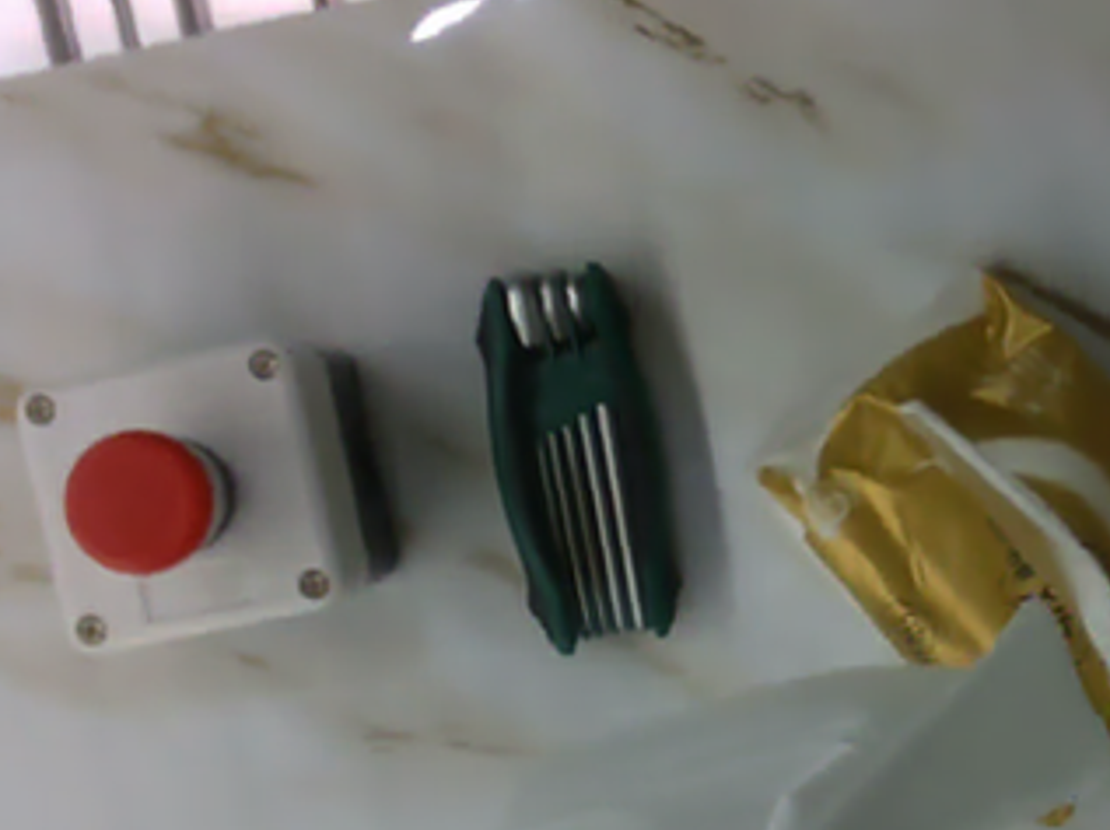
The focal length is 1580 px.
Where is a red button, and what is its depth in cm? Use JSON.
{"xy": [145, 492], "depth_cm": 37.6}
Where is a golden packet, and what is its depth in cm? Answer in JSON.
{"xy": [985, 488], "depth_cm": 41.5}
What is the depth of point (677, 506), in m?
0.474
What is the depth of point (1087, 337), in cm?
47.3
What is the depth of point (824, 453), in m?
0.435
